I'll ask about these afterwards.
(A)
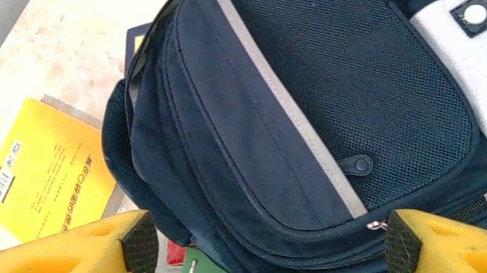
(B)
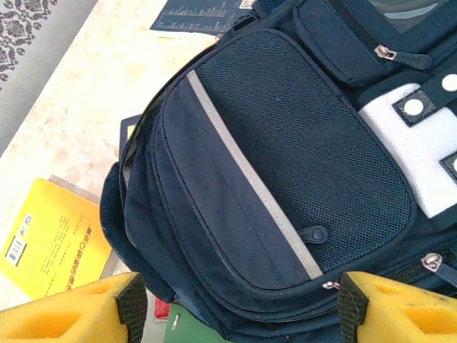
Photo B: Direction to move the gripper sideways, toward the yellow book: left.
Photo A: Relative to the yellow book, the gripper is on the right.
